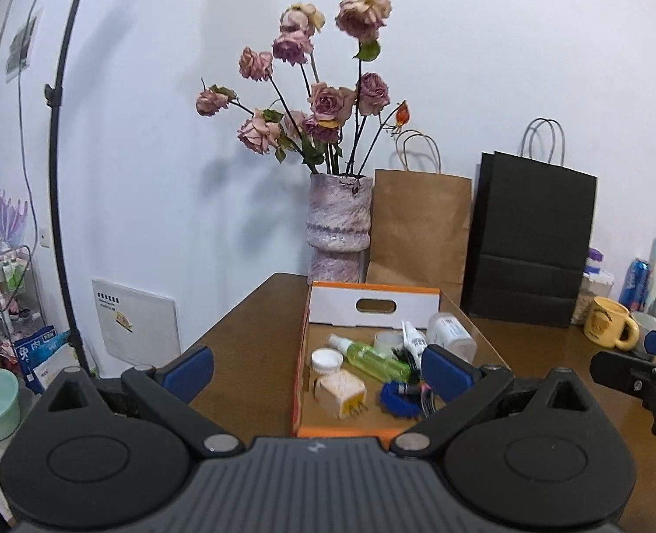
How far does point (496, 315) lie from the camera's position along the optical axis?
0.605 meters

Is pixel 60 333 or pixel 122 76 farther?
pixel 60 333

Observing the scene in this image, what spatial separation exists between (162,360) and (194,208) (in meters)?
0.566

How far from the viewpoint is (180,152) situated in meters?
0.795

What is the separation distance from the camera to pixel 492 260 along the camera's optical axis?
1.920 ft

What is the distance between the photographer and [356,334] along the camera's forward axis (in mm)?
523

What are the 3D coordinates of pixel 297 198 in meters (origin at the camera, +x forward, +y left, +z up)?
(0.764, 0.072, 0.163)

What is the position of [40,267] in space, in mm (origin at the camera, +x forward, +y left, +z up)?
(1103, 1363, -2)

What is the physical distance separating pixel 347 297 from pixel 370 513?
0.500 meters

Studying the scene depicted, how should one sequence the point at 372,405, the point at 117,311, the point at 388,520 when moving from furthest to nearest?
the point at 117,311
the point at 372,405
the point at 388,520

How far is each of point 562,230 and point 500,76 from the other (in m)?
0.367

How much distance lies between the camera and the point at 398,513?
0.130 ft

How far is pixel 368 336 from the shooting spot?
51.8 cm

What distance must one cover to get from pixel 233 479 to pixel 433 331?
1.438ft

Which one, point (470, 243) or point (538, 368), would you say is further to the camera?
point (470, 243)

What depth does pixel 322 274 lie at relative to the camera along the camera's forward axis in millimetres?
678

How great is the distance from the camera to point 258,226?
80.5 centimetres

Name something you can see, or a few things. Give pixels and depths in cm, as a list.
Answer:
- white jar (327,360): 41.8 cm
- blue wheel (397,399): 33.4 cm
- green spray bottle (370,356): 41.3 cm
- orange-edged box (375,308): 55.6 cm
- brown table (241,321): 53.9 cm
